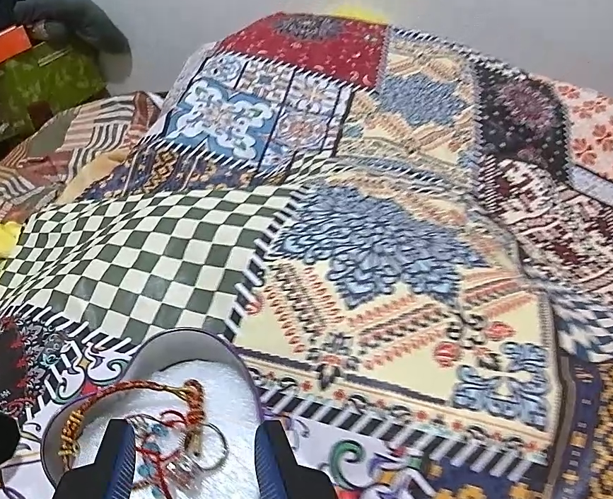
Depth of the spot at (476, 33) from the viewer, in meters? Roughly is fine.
about 1.17 m
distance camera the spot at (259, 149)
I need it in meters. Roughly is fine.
about 0.52 m
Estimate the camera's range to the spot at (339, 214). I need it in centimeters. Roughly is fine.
about 28 cm
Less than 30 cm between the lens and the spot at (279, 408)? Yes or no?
yes
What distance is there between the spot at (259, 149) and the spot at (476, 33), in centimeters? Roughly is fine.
about 105 cm
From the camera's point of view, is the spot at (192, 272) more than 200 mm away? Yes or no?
yes
